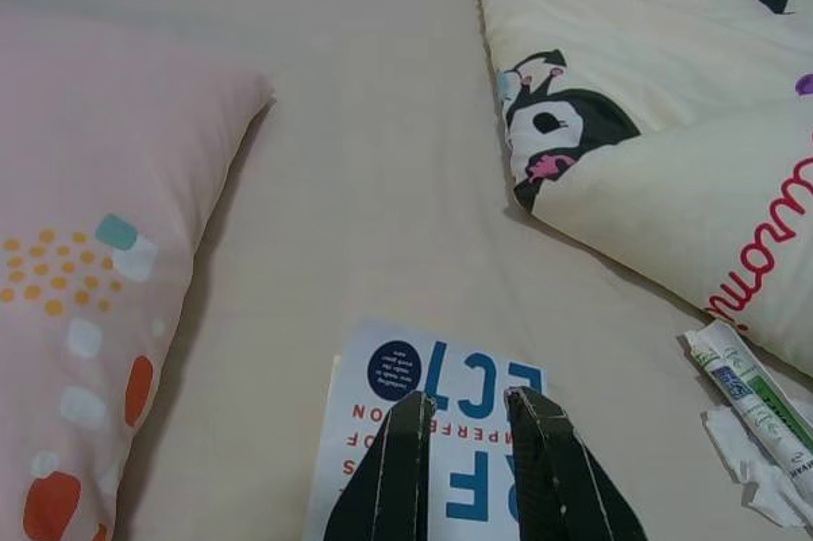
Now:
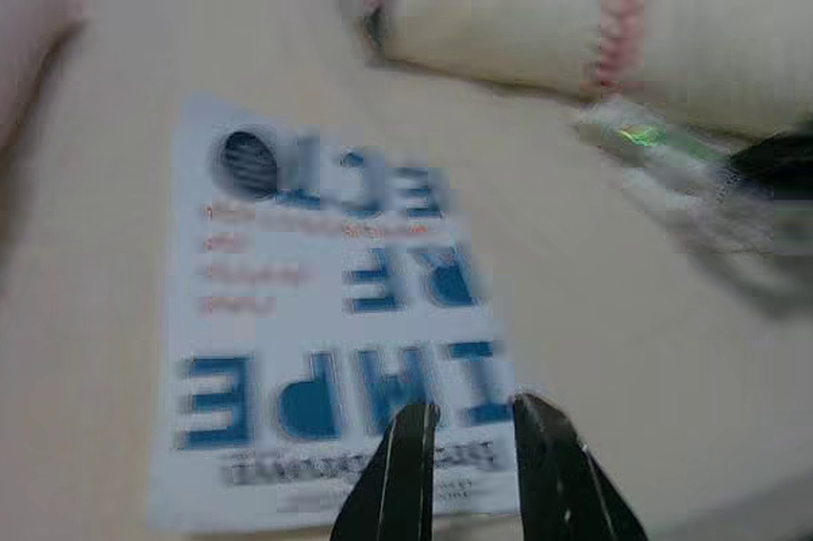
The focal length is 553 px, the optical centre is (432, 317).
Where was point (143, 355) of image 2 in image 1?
[285, 489]
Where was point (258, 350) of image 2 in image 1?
out of view
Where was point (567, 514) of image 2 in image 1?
on the gripper
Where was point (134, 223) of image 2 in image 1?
[294, 351]
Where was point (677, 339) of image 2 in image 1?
out of view
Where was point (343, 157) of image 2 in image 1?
[470, 356]
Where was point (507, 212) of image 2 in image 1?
[596, 423]
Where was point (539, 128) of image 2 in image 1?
[648, 331]
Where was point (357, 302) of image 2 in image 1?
[453, 506]
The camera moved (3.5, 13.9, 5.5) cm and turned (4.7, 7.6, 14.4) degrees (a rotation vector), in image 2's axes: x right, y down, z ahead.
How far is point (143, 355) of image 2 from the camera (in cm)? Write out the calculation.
Same point in image 1: (285, 489)
Lens distortion: small
Corrected for the turn = (285, 489) rotated by (-4.7, -7.6, -14.4) degrees = (256, 592)
Disparity in y = 592 − 355 = 237 px
Pixels from centre = 592 − 317 = 275 px
Depth = (focal length × move down − pixels from centre × move ahead) ÷ disparity = (553 × 13.9 − 275 × 5.5) ÷ 237 = (7686.7 − 1512.5) ÷ 237 = 6174.2 ÷ 237 = 26.1 cm
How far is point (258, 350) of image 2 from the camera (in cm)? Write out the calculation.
Same point in image 1: out of view, so can't triangulate
Depth by eye ≈ 22.0 cm
